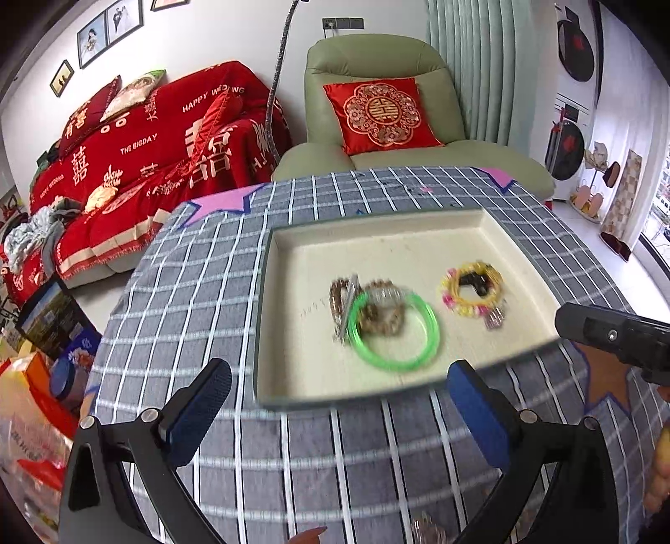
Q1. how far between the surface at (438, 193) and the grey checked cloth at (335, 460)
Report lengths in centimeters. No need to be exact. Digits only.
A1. 42

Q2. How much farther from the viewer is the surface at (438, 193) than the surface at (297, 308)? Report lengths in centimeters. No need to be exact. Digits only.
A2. 15

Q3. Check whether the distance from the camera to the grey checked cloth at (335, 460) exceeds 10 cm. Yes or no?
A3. Yes

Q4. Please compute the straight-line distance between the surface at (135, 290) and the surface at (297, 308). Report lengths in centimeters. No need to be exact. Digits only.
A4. 26

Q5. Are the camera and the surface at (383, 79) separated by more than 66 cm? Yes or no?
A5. Yes

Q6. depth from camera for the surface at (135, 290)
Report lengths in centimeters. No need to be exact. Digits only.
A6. 29

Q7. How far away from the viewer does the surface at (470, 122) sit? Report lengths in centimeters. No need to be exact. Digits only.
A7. 101

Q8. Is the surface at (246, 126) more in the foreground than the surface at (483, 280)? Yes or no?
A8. No

